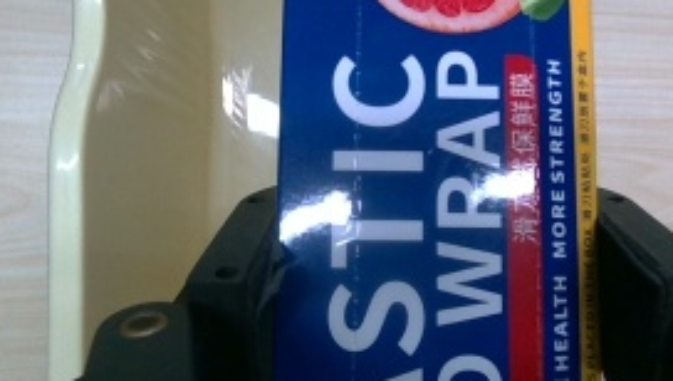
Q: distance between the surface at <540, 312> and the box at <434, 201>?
approximately 24 millimeters
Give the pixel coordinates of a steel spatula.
no steel spatula in view
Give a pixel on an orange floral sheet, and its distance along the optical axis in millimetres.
not in view
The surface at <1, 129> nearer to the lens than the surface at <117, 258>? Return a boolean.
false
